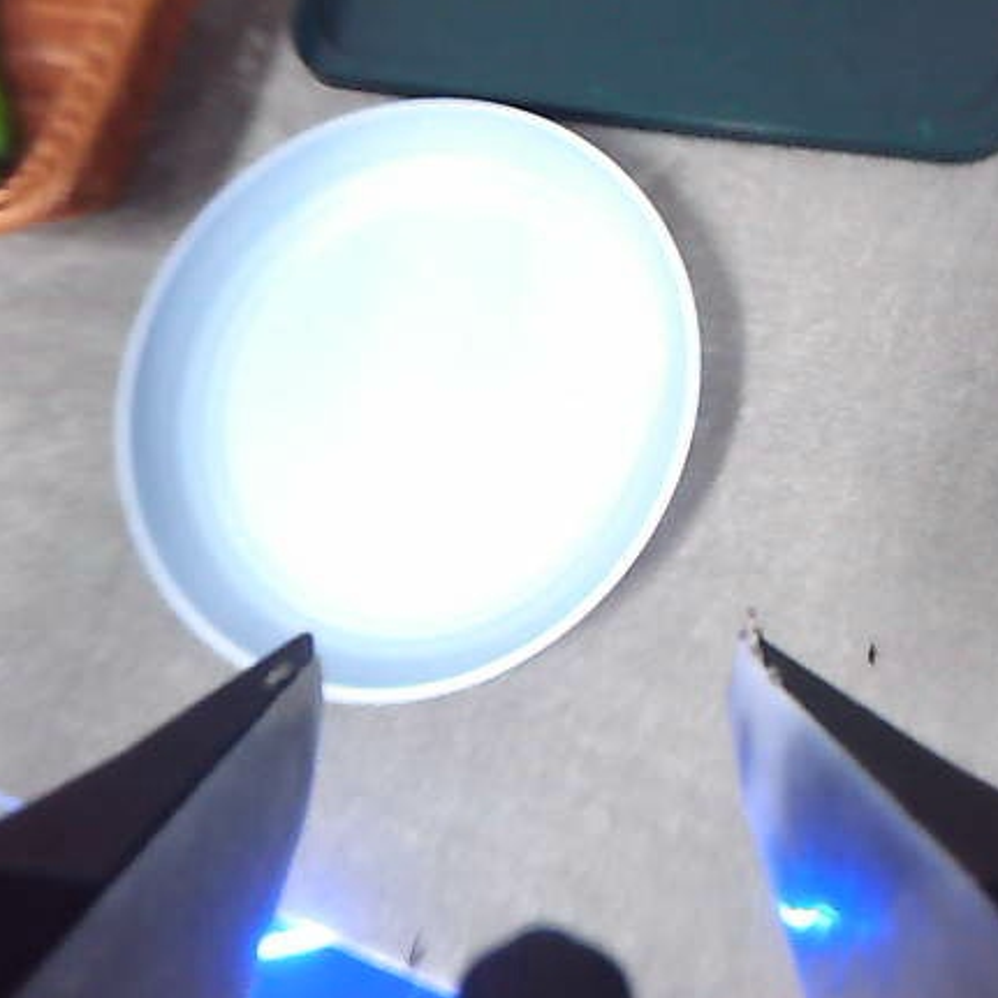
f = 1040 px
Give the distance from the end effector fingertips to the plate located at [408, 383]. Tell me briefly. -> Something like 247 millimetres.
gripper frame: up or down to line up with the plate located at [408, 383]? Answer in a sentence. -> Shift down.
